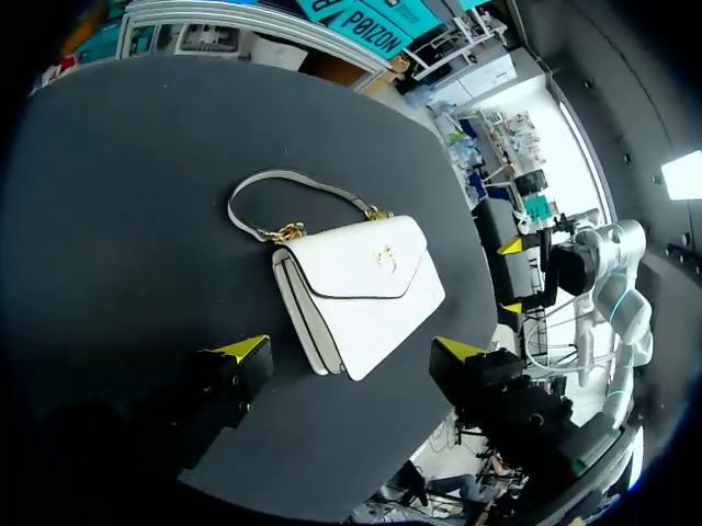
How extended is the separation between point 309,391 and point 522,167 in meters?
4.92

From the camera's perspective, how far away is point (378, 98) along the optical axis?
2.31 metres

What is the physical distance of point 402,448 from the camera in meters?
0.27

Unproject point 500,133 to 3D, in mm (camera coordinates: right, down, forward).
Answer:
(3020, -2581, 3412)

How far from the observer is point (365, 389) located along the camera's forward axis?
26.0 cm

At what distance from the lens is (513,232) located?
50.09 inches

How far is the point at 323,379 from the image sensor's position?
0.750 ft

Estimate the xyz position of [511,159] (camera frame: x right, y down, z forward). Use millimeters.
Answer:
(3136, -1986, 3392)

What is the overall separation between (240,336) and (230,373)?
0.14 meters

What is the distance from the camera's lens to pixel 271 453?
0.17m

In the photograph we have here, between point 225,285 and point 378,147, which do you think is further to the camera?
point 378,147

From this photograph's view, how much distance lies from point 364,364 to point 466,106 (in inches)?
190.59

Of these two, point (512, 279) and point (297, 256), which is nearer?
point (297, 256)

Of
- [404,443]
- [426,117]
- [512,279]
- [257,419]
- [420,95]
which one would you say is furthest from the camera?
[426,117]

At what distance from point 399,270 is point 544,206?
4.53 m

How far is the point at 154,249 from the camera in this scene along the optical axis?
0.493ft

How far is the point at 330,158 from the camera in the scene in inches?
12.56
